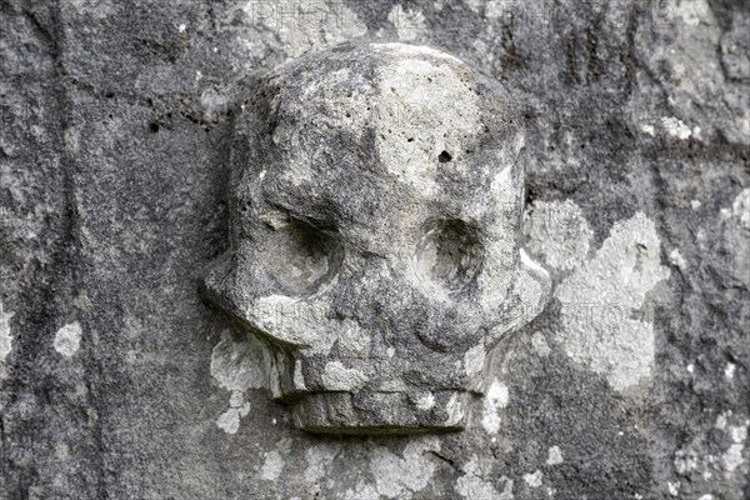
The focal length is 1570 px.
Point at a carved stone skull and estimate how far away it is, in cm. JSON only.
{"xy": [378, 235], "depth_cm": 80.6}
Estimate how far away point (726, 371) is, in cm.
89.4
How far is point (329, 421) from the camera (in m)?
0.827
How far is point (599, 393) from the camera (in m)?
0.883
